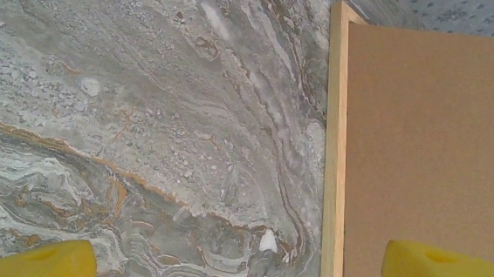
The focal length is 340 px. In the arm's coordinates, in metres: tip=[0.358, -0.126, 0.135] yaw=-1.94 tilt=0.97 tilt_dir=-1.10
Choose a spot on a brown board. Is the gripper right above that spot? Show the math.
Brown board: at (428, 130)
Going straight down, the gripper lands at: (79, 232)
Gap right in the image ≈ 0.323 m
Gap up in the image ≈ 0.092 m
Image right, in the arm's axes = (cos(yaw), sin(yaw)) = (cos(-1.94), sin(-1.94)) = (-0.361, -0.933)
Image up, in the arm's axes = (-sin(yaw), cos(yaw)) = (0.933, -0.361)
Move = gap right × image right + gap up × image up = 0.323 × (-0.361, -0.933) + 0.092 × (0.933, -0.361) = (-0.031, -0.335) m
Goal = tip + move = (0.358, -0.126) + (-0.031, -0.335) = (0.327, -0.461) m
Length of the move = √((-0.031)² + (-0.335)²) = 0.336 m
Lined up (within 0.02 m)? 0.336 ≥ 0.02, so no
